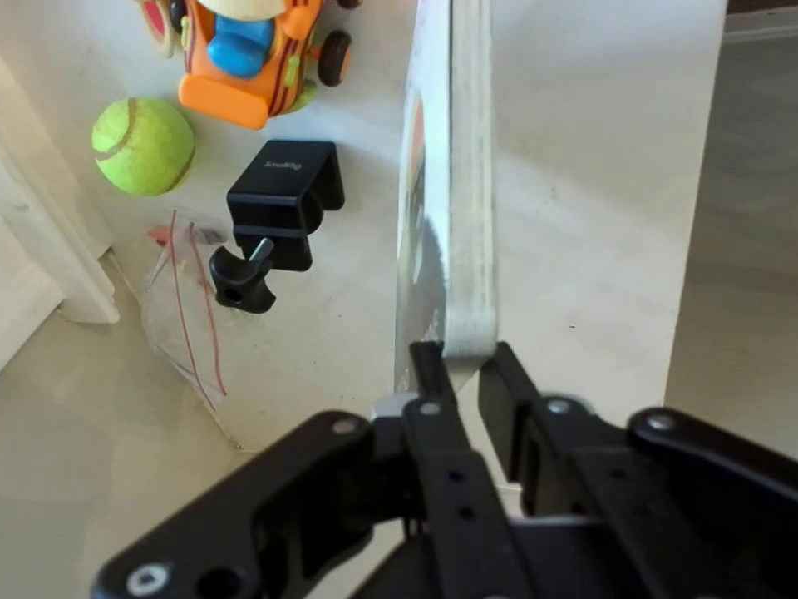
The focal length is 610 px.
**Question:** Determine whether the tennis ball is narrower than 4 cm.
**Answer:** no

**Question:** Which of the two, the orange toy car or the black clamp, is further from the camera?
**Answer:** the black clamp

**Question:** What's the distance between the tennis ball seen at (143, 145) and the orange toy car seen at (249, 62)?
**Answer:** 11.4 cm

